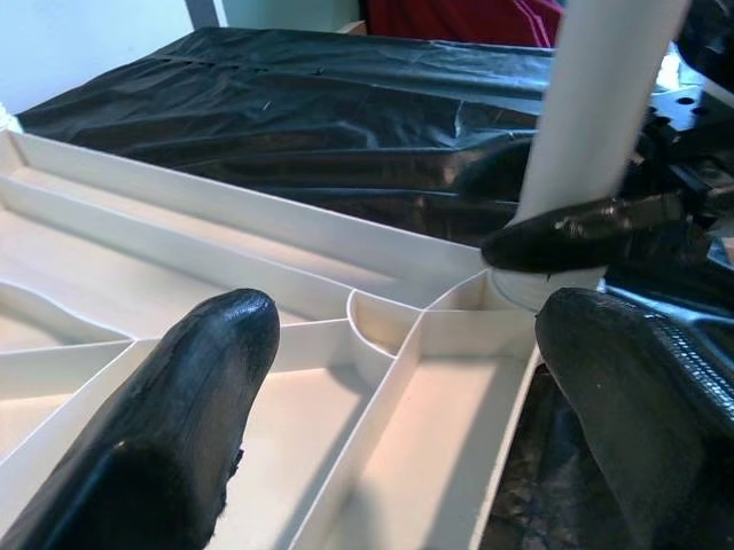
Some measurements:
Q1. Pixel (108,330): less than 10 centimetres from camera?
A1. No.

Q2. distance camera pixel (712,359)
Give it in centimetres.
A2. ~6.5 centimetres.

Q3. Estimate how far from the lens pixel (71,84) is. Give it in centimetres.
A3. ~52.7 centimetres.

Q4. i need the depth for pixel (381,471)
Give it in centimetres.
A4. ~16.9 centimetres.

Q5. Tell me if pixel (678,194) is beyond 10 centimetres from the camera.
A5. Yes.

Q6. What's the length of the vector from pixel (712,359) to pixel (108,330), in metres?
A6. ~0.229 metres.

